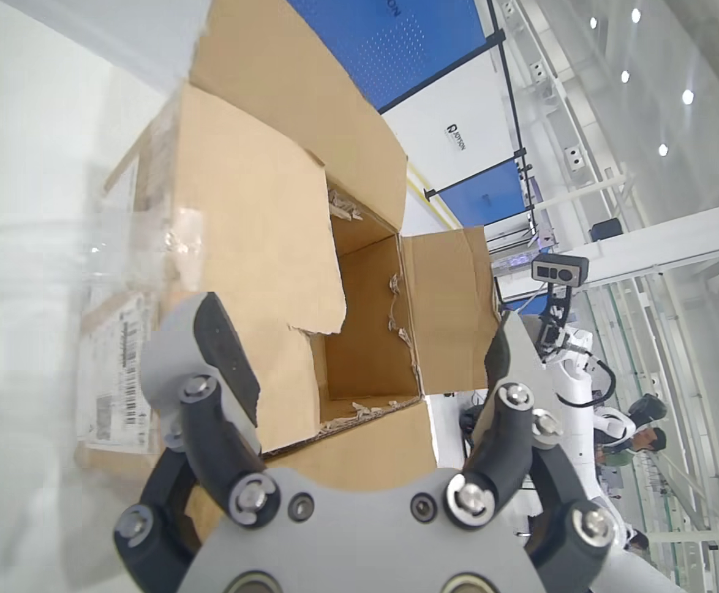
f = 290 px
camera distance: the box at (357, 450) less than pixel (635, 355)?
yep
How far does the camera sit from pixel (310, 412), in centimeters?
around 18.4cm
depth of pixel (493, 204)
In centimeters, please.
around 376.2cm
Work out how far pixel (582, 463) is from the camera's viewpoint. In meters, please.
around 0.438m
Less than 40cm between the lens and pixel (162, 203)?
yep
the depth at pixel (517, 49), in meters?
around 4.523m
